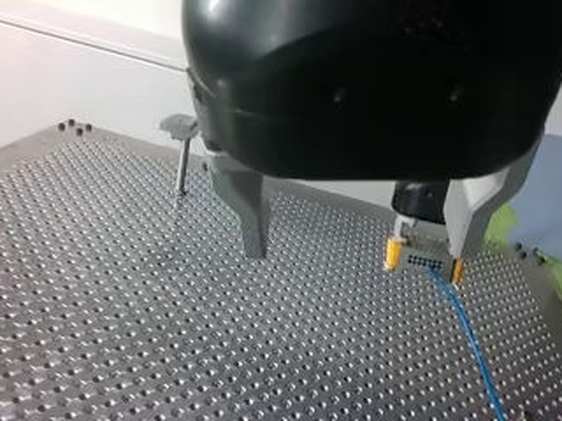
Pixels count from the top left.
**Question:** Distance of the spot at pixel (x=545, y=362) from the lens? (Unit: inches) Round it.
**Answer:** It's roughly 23 inches from the lens.

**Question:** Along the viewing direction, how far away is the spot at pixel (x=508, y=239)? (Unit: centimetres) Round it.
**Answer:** Somewhere near 94 centimetres.

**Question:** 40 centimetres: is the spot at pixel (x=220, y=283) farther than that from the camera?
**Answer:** Yes.

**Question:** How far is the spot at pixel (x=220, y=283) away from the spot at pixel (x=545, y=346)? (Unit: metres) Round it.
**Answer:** It's about 0.39 metres.

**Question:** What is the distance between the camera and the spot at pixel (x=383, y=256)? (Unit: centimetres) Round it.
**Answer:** Roughly 73 centimetres from the viewpoint.

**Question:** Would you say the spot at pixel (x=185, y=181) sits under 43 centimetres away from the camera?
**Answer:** No.

